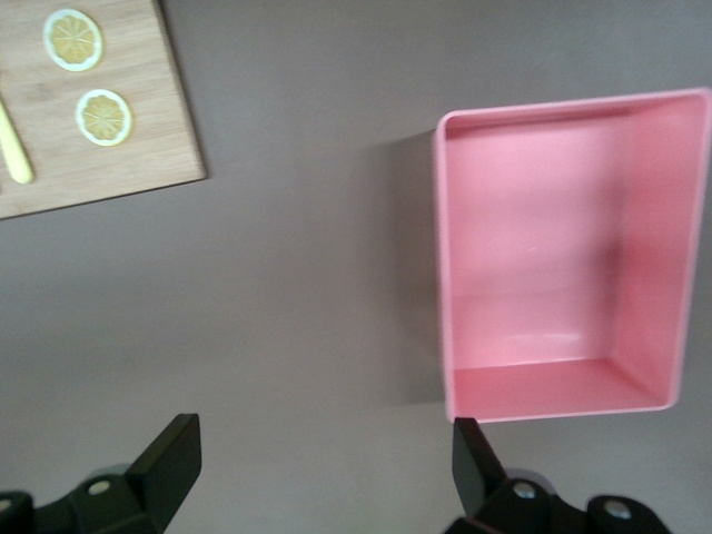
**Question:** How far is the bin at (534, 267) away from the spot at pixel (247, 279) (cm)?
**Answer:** A string stretched from the bin at (534, 267) to the spot at pixel (247, 279) would measure 35 cm.

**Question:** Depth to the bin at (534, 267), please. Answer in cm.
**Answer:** From where the picture was taken, the bin at (534, 267) is about 52 cm away.

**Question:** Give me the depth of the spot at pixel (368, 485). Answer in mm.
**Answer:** From where the picture was taken, the spot at pixel (368, 485) is about 608 mm away.

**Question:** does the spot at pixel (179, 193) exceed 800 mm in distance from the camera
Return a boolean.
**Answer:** False

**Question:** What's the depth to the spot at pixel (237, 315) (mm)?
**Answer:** From the viewpoint of this photo, the spot at pixel (237, 315) is 541 mm away.

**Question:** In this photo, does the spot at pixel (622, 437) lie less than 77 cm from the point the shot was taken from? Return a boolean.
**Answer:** True

